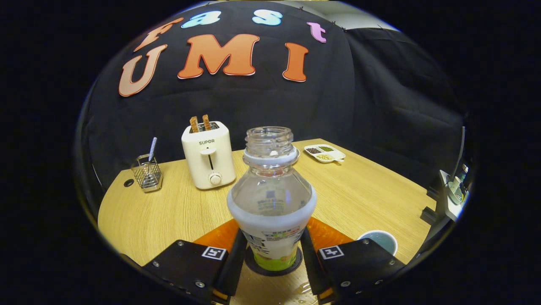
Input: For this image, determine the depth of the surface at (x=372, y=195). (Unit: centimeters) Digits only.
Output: 31
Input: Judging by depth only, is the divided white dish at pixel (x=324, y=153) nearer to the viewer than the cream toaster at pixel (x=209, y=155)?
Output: No
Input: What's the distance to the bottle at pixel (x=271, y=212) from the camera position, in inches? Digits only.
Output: 3
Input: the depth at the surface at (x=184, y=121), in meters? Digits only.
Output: 0.47
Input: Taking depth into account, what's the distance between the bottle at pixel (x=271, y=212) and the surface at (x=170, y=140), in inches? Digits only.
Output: 23
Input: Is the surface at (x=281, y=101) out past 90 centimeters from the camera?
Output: No
